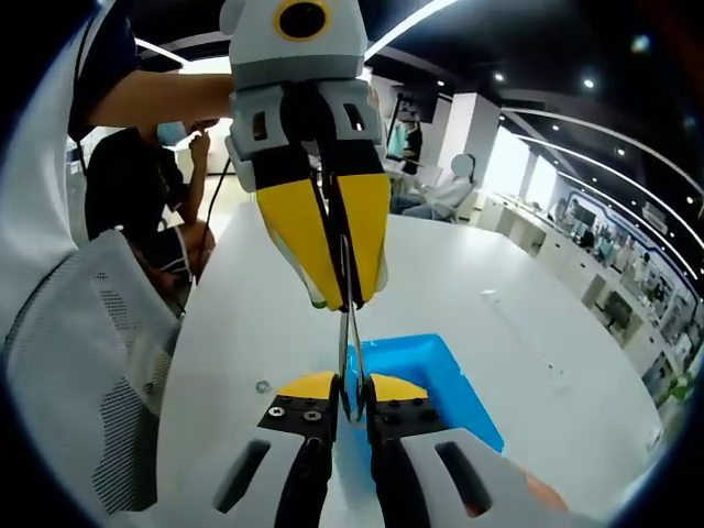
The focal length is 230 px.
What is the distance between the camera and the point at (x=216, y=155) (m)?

Approximately 3.309 meters.

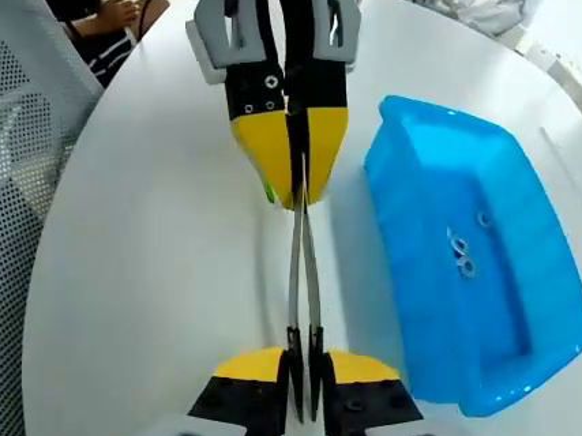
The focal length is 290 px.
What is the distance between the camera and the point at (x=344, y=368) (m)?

Approximately 0.091 meters.

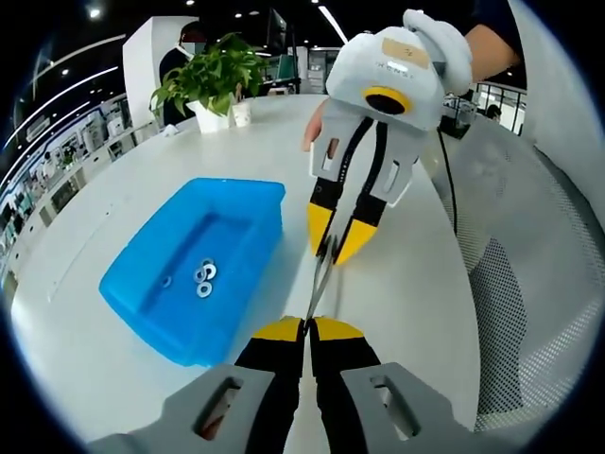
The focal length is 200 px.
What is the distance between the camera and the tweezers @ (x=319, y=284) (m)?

Approximately 0.166 meters.

